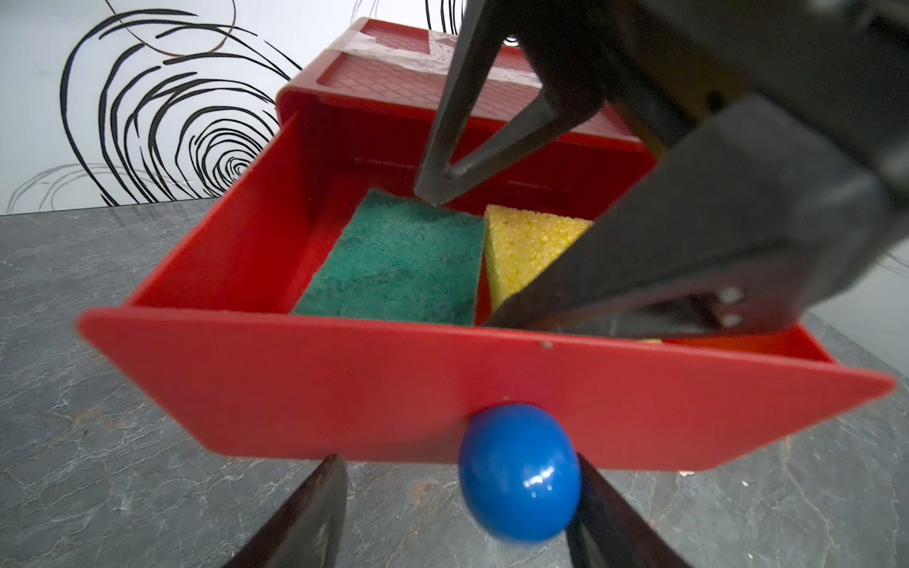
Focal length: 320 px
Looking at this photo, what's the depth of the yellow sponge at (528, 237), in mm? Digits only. 158
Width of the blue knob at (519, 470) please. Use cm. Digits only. 2.9
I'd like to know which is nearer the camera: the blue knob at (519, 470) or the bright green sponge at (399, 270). blue knob
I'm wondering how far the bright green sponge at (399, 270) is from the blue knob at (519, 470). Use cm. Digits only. 9.2
